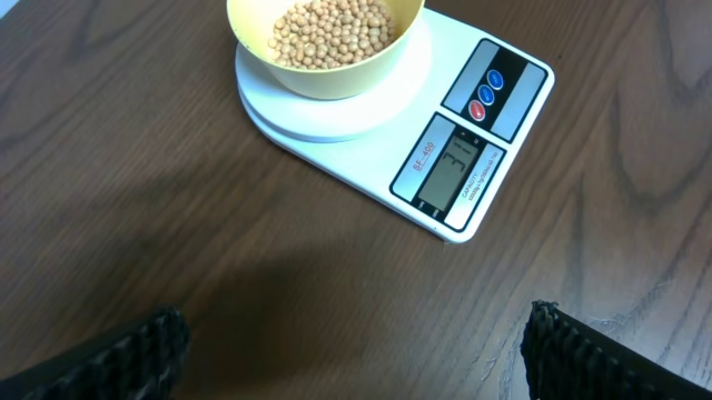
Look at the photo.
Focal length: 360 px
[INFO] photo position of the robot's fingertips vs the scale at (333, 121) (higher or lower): Lower.
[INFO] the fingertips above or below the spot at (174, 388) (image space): Above.
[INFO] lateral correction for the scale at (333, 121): Left.
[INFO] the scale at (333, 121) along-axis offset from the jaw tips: 0.169 m.
